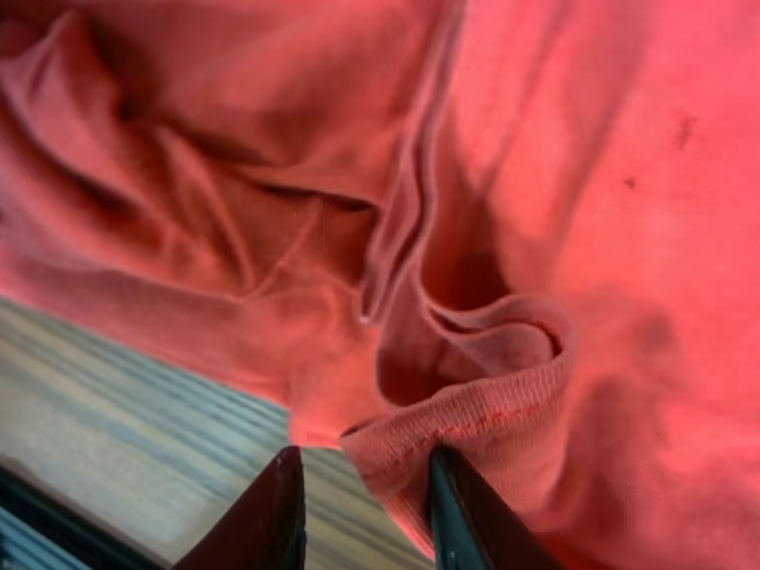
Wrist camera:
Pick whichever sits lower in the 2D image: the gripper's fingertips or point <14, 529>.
Point <14, 529>.
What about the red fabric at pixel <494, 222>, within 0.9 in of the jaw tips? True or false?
False.
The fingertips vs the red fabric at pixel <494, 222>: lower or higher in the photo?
Lower.
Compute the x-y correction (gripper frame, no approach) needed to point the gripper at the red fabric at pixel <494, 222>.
Right: 0.9 in, up: 1.5 in.
